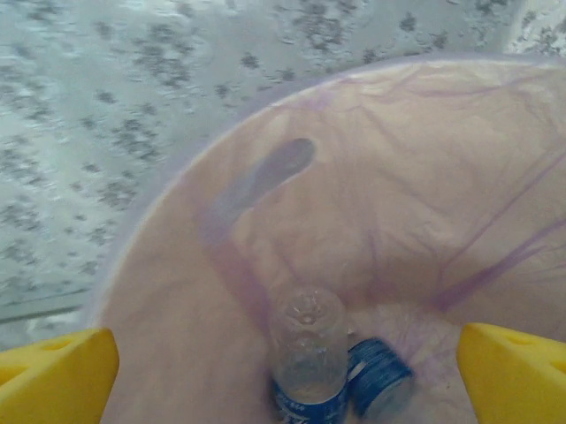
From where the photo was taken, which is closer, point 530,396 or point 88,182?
point 530,396

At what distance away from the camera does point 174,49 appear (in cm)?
24.1

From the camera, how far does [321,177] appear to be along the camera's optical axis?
235mm

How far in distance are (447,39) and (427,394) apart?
32.6 centimetres

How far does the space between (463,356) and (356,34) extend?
226 mm

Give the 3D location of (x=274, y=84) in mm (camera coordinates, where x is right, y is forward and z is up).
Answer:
(-8, 271, 101)

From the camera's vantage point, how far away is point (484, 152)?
214mm

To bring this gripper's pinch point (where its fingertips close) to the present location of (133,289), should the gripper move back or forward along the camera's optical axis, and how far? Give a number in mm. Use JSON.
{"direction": "forward", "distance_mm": 53}

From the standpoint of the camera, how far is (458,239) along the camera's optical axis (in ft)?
0.89

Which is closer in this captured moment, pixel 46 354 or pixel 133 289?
pixel 46 354

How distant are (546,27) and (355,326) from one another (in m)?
0.32

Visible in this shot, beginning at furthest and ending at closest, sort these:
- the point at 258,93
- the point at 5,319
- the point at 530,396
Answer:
the point at 5,319, the point at 258,93, the point at 530,396

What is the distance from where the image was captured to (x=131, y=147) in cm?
30.7

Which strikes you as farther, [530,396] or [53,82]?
[53,82]

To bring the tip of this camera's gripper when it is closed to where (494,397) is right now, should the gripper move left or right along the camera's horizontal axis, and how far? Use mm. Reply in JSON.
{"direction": "right", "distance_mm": 48}

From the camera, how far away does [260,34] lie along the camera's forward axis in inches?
9.37

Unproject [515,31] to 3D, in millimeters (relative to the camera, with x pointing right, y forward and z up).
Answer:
(172, 254, 135)

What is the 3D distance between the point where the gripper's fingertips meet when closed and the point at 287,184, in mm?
128

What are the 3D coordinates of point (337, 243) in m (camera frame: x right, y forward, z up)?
(0.044, 0.289, -0.026)

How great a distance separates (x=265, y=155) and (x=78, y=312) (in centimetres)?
44.3

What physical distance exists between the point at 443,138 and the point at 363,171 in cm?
5.4

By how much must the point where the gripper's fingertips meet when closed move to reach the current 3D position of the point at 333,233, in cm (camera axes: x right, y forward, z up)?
(3.9, 18.4, 1.8)

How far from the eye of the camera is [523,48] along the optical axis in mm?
266

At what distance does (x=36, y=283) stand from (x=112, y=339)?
19.84 inches

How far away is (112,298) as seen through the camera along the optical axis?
138 mm

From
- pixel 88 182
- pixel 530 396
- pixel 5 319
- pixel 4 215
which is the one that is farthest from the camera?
pixel 5 319

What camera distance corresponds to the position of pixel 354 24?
0.783 ft
